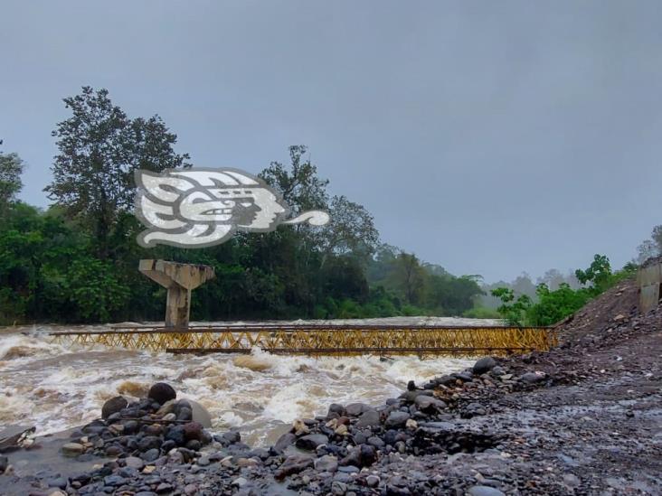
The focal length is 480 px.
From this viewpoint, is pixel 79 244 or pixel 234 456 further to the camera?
pixel 79 244

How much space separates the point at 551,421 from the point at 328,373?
6.05m

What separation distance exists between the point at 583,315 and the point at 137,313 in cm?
2210

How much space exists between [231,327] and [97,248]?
15948mm

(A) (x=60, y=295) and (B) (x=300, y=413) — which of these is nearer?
(B) (x=300, y=413)

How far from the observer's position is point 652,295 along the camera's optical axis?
34.2ft

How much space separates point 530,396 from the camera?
17.5 ft

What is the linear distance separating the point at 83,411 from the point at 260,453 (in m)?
3.60

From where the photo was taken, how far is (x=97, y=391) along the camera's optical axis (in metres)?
7.57

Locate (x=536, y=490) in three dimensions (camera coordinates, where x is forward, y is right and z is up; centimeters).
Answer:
(293, 126, -149)

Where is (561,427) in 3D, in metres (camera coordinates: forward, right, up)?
(4.11, 1.98, -1.55)

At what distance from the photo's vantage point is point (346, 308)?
37.1 meters

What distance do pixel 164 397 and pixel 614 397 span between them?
508 centimetres

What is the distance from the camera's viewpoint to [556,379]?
5.91 m

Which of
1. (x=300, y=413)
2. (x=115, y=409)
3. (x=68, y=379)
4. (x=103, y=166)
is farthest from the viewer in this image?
(x=103, y=166)

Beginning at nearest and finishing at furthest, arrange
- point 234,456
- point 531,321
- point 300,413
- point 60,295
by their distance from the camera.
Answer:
point 234,456
point 300,413
point 531,321
point 60,295

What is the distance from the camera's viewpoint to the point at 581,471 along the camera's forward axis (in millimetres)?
3182

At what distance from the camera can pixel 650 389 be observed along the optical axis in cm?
510

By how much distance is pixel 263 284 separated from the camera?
3078cm

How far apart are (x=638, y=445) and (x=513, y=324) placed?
1582 cm

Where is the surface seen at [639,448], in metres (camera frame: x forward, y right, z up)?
(3.52, 2.28, -1.48)

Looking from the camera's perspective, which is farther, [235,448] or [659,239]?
[659,239]

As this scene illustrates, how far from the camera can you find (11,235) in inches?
844
